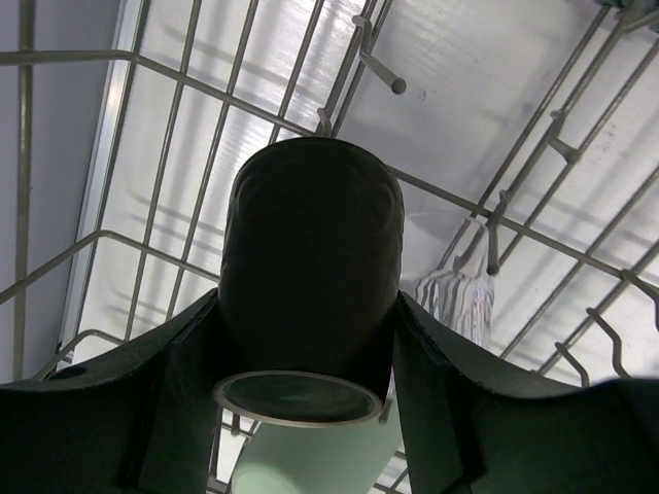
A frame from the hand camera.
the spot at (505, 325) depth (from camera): 284 mm
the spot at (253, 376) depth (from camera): 113 mm
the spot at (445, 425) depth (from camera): 86 mm
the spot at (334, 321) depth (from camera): 112 mm
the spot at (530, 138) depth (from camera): 228 mm
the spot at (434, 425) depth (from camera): 94 mm
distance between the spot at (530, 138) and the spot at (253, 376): 204 mm
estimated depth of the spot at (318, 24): 216 mm
